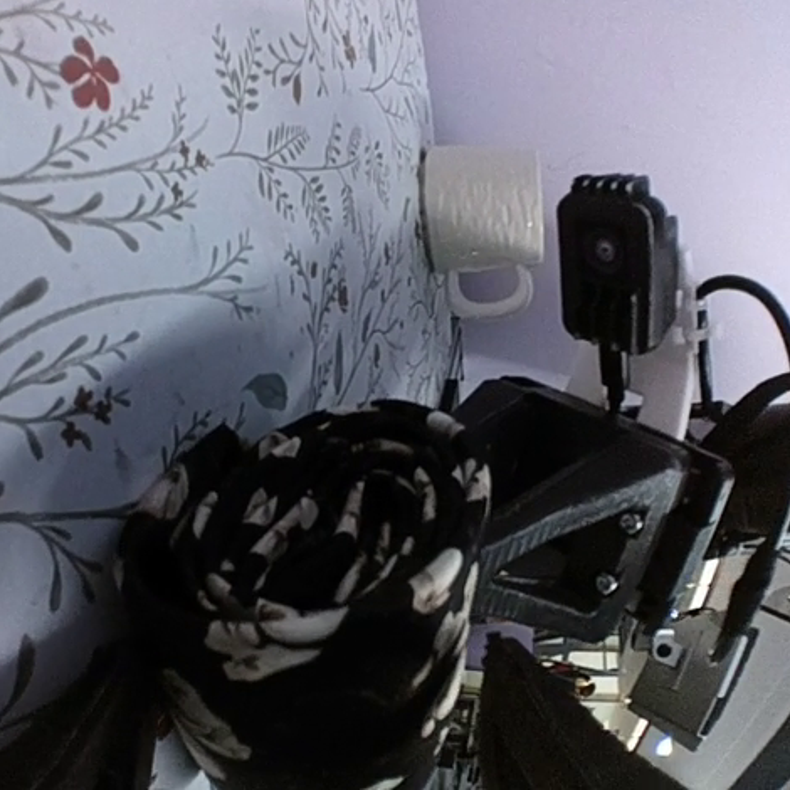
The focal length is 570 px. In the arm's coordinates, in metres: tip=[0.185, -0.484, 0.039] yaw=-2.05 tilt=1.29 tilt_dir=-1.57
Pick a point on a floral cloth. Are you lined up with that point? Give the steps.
Floral cloth: at (101, 222)
Going straight down, the gripper lands at: (316, 668)
Gap right in the picture ≈ -0.016 m
Gap up in the picture ≈ 0.078 m
Picture right, in the arm's axes = (cos(yaw), sin(yaw)) = (cos(-2.05), sin(-2.05)) = (-0.461, -0.887)
Picture up, in the arm's axes = (-sin(yaw), cos(yaw)) = (0.887, -0.461)
Move = gap right · picture right + gap up · picture up = -0.016 · (-0.461, -0.887) + 0.078 · (0.887, -0.461) = (0.077, -0.022) m
New position = tip + move = (0.185, -0.484) + (0.077, -0.022) = (0.262, -0.506) m
Distance to move = √(0.077² + (-0.022)²) = 0.080 m
Lined up (within 0.02 m)? 0.080 ≥ 0.02, so no
